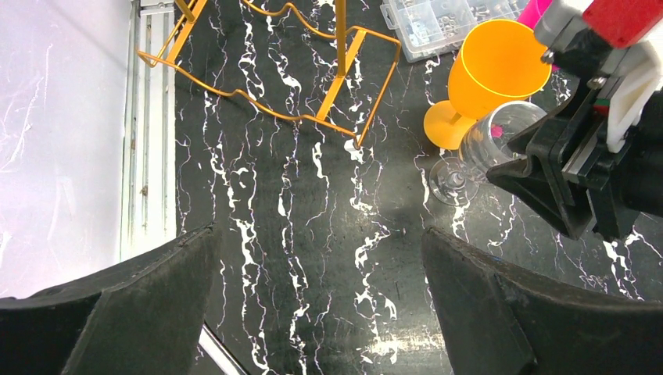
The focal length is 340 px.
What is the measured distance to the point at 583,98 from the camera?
15.9 cm

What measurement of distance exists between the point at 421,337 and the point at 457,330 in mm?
352

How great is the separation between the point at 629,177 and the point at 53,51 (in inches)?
22.49

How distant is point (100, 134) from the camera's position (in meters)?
0.49

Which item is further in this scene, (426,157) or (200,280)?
(426,157)

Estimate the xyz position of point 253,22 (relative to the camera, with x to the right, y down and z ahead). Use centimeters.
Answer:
(-11.3, -26.5, 52.8)

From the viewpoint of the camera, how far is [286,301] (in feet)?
1.44

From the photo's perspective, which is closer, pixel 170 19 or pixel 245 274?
pixel 245 274

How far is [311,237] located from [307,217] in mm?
28

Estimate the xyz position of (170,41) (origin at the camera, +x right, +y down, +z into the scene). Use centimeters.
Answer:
(-24.8, -23.9, 53.8)

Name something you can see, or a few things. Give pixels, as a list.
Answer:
- clear parts box [438, 23]

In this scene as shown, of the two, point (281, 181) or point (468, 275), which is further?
point (281, 181)

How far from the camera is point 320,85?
501 millimetres

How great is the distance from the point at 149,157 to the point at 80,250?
0.15 meters

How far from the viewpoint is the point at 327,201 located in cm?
46.4

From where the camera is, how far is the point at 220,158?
48.4 centimetres

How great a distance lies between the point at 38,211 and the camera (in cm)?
37.0

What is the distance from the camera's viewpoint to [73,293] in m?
0.07
